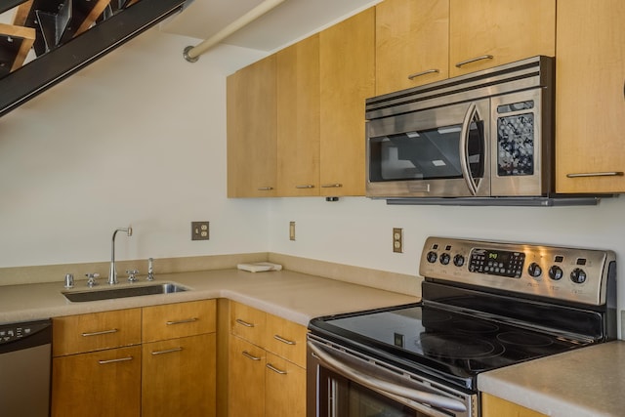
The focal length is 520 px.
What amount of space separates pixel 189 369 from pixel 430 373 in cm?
148

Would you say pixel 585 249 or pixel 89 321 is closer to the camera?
pixel 585 249

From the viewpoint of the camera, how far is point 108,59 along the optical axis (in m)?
2.87

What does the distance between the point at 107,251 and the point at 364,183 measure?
5.15 feet

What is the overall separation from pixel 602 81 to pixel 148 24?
1.85m

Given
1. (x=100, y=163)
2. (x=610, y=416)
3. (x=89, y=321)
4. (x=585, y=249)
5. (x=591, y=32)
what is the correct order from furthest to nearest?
(x=100, y=163) > (x=89, y=321) > (x=585, y=249) > (x=591, y=32) > (x=610, y=416)

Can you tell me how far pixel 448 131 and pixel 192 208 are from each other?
1.89 metres

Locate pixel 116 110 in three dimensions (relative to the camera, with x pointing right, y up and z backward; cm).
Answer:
(-109, 54, -291)

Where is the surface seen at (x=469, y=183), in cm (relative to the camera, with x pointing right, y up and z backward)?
(49, 8, -165)

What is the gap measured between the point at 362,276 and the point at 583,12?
157cm

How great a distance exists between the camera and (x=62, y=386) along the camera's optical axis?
2172 millimetres

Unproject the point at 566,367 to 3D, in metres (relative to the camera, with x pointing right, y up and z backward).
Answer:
(0.64, -0.40, -1.32)

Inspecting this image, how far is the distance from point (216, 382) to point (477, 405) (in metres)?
1.61

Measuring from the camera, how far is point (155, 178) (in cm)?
306

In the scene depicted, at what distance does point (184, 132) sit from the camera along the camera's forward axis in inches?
124

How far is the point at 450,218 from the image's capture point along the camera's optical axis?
7.05 feet

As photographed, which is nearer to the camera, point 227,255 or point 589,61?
point 589,61

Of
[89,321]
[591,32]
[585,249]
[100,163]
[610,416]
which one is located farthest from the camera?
[100,163]

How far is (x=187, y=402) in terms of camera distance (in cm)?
251

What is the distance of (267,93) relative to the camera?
9.48 feet

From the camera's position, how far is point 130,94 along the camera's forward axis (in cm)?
296

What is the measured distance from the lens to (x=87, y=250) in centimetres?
284

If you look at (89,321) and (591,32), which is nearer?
(591,32)
